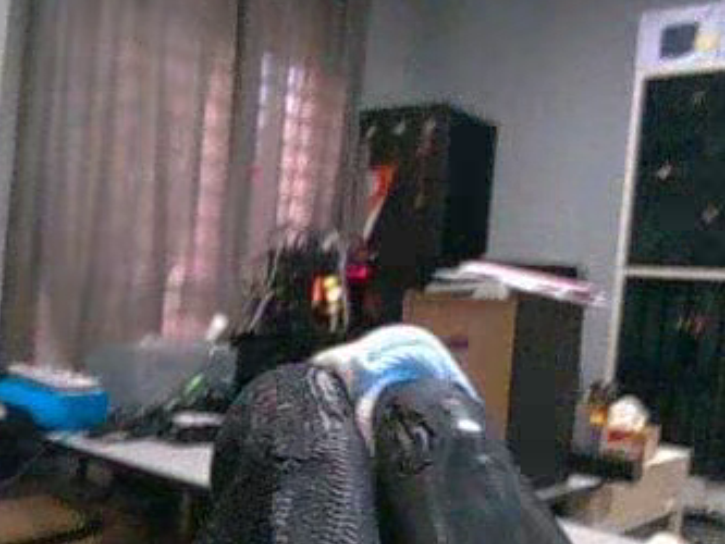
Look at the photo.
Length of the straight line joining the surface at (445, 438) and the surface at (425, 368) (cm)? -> 1.7 centimeters
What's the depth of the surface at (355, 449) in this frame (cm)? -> 7.8 centimeters
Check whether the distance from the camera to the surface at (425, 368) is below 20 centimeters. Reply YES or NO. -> YES
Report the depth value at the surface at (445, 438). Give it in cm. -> 7.9 centimeters
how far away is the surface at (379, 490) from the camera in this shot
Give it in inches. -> 3.1 inches
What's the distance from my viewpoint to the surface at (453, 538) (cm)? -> 6.8 centimeters
